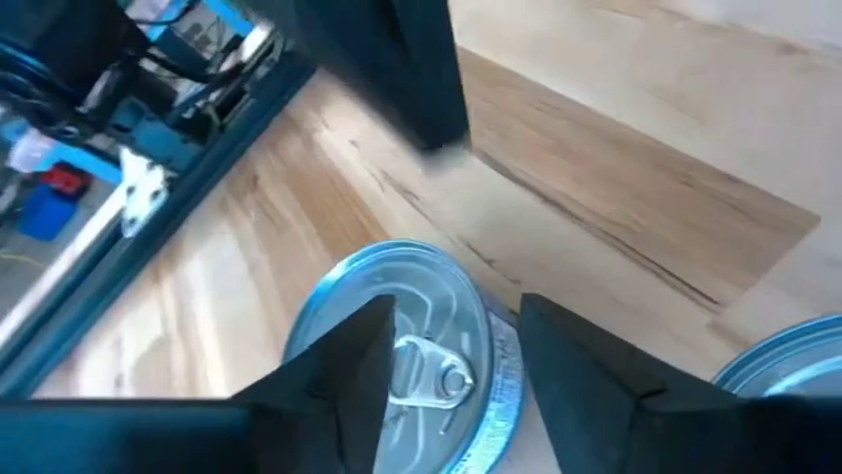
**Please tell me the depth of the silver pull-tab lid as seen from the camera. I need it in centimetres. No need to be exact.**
12

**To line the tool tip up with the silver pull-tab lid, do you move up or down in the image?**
down

